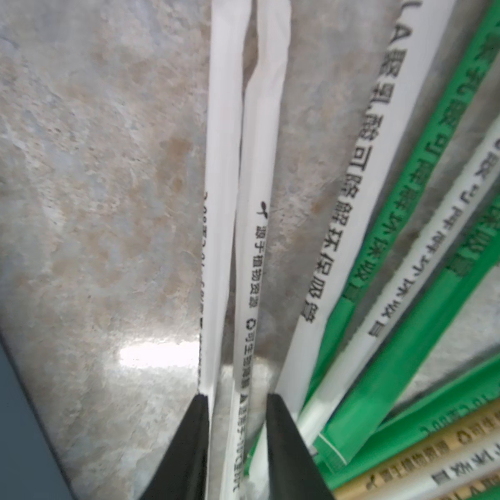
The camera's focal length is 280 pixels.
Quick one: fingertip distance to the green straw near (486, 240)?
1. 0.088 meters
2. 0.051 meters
1
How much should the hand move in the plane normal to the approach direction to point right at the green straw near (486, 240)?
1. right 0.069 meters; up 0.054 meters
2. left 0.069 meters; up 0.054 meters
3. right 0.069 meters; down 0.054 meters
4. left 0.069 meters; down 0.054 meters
1
